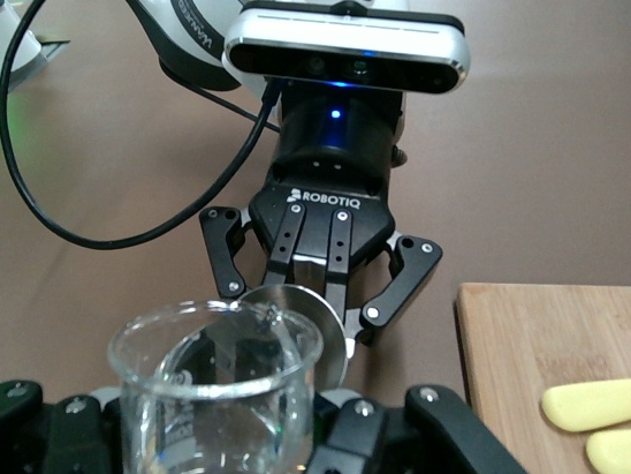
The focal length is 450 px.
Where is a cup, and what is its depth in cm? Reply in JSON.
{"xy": [214, 373], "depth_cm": 13.6}
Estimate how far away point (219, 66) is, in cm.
33.7
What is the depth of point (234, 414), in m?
0.10
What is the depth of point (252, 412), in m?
0.10
